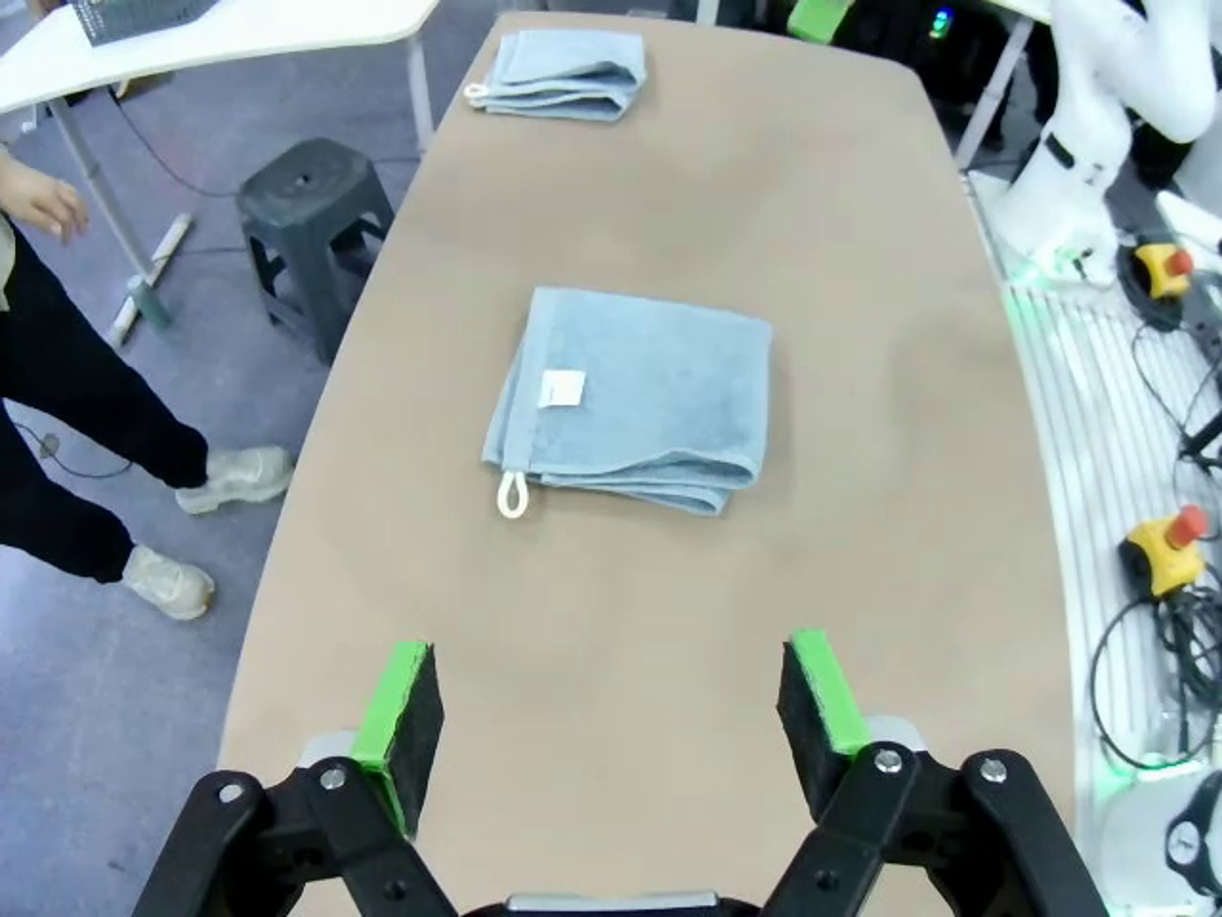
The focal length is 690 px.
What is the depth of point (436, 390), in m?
0.516
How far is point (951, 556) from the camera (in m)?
0.470
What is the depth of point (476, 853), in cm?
36.6
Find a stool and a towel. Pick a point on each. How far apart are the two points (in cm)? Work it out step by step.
Stool: pixel (312, 205), depth ~ 124.3 cm
Towel: pixel (634, 396), depth ~ 51.2 cm
Difference in the image plane ~ 78.6 cm
Depth difference = 124.3 - 51.2 = 73.1 cm
Distance = sqrt(difference in the image plane**2 + depth difference**2) = sqrt(78.6**2 + 73.1**2) = 107.3 cm
